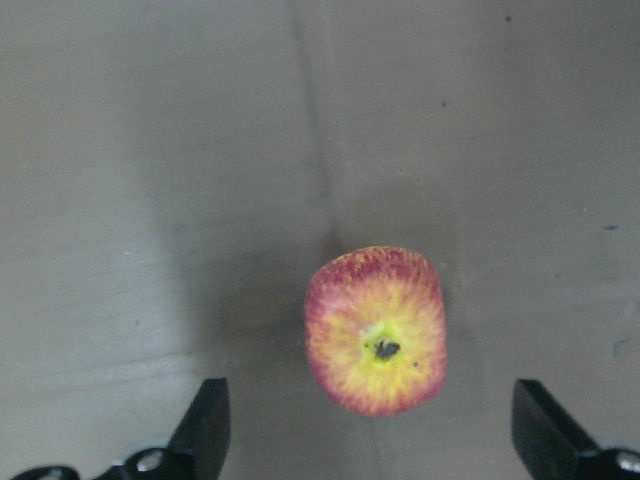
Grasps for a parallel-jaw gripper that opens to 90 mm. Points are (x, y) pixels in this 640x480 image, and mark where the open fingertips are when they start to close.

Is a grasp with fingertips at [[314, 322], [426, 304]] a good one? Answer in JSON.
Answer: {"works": false, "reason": "too_narrow"}

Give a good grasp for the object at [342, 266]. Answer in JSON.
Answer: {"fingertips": [[284, 319], [457, 317]]}

